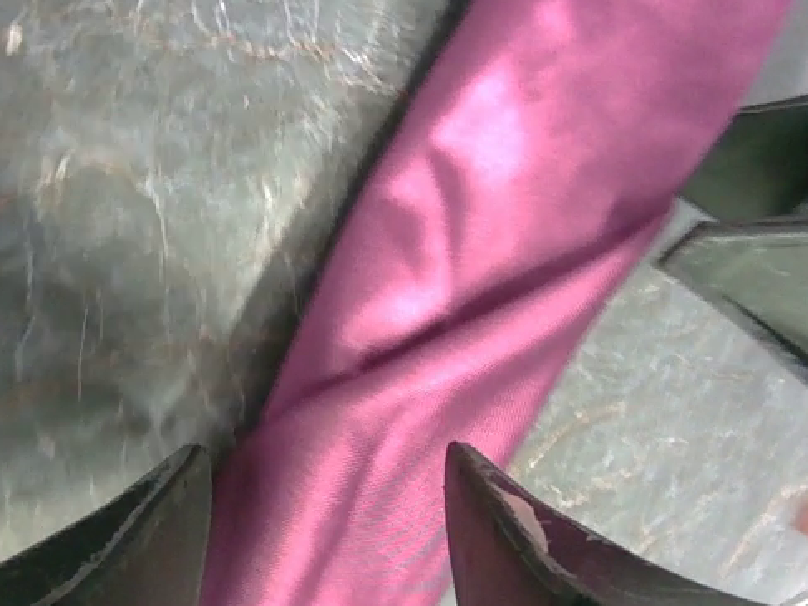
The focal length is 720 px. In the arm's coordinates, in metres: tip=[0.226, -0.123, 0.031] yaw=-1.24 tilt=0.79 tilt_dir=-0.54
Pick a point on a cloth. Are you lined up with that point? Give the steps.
Cloth: at (588, 82)
Going straight down, the gripper lands at: (306, 449)
Offset right in the image: about 0.078 m
Offset up in the image: about 0.071 m
Image right, in the arm's axes = (cos(yaw), sin(yaw)) = (cos(-1.24), sin(-1.24)) = (0.325, -0.946)
Image up, in the arm's axes = (-sin(yaw), cos(yaw)) = (0.946, 0.325)
Move = offset right * image right + offset up * image up = 0.078 * (0.325, -0.946) + 0.071 * (0.946, 0.325) = (0.093, -0.051) m
New position = tip + move = (0.226, -0.123) + (0.093, -0.051) = (0.319, -0.174) m
Length of the move = sqrt(0.093^2 + (-0.051)^2) = 0.106 m
Lined up (within 0.02 m)? 0.106 >= 0.02, so no
